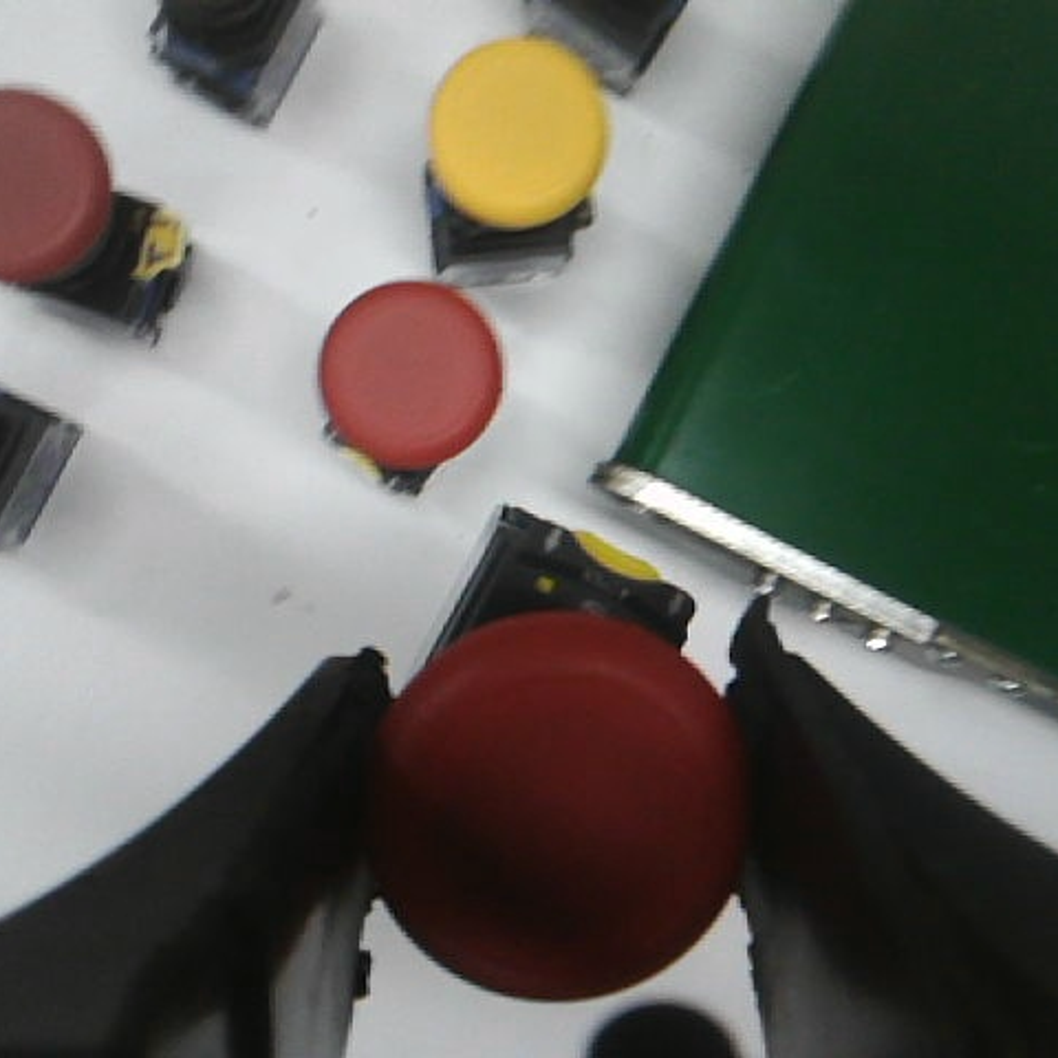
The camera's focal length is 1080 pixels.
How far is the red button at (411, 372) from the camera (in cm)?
22.2
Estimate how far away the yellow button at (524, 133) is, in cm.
22.6
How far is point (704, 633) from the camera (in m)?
0.30
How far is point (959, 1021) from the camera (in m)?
0.07
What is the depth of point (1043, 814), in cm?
30.8
